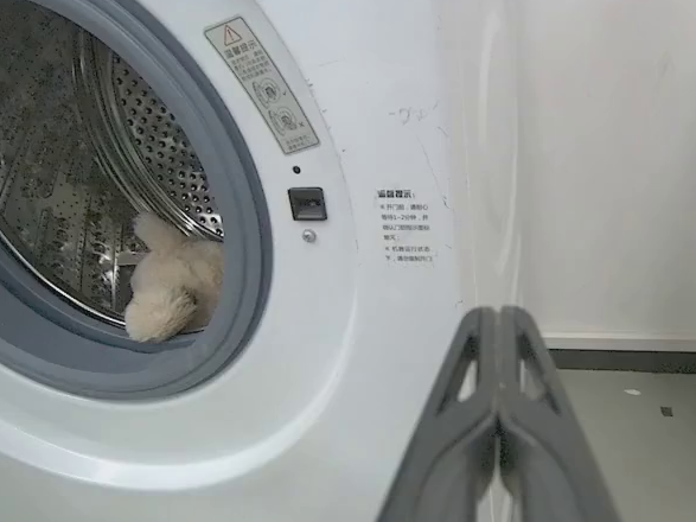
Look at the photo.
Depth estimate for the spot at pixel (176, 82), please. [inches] 15.2 inches
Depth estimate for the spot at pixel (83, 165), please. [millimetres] 653 millimetres
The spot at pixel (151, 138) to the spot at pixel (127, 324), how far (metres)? 0.199 metres
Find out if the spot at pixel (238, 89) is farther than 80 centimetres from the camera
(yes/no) no
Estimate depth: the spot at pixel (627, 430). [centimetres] 78.7 centimetres
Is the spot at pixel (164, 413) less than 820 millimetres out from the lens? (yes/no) yes
